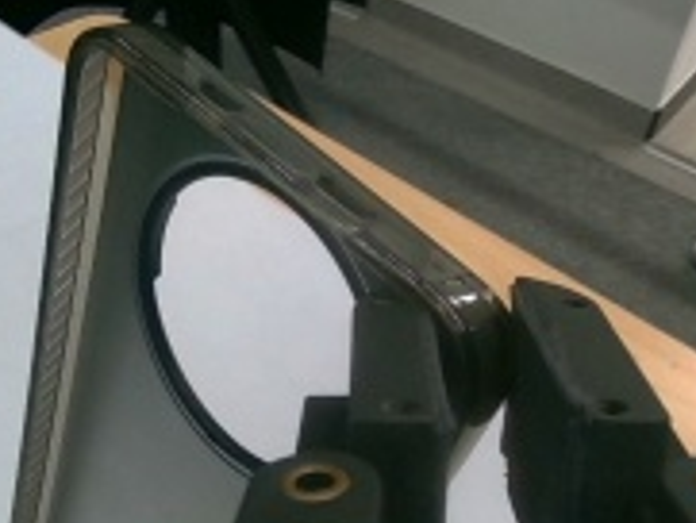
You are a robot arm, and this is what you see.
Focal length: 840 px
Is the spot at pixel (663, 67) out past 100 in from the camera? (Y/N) N
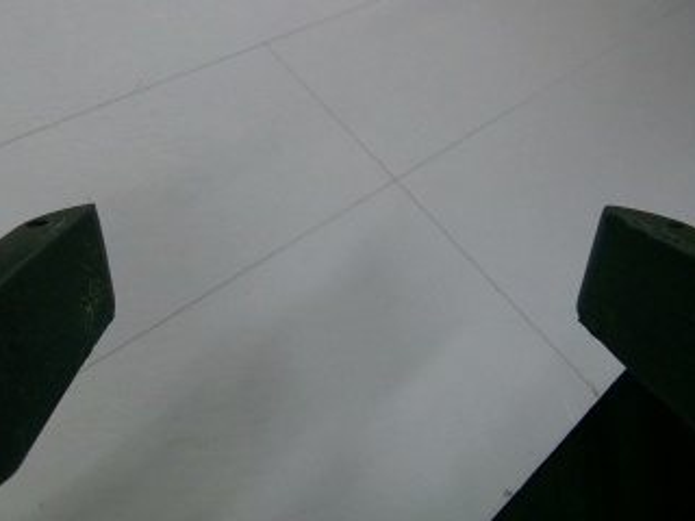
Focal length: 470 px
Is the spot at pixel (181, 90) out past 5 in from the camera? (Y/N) Y
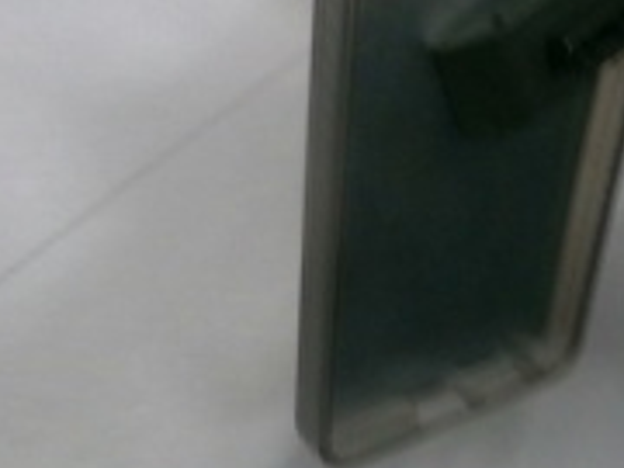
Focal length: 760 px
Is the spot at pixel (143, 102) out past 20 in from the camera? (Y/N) N
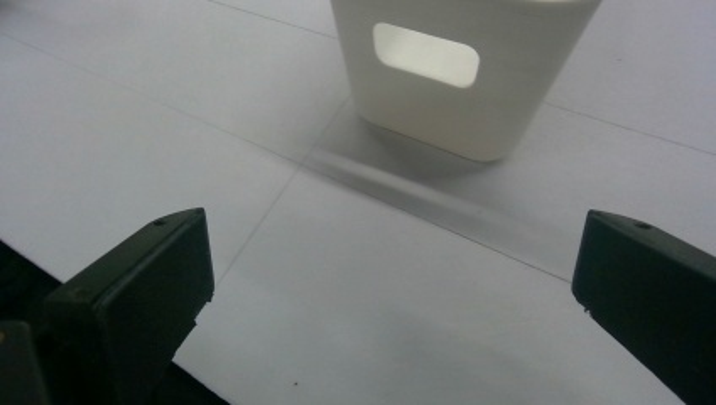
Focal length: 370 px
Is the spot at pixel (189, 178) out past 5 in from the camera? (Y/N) Y
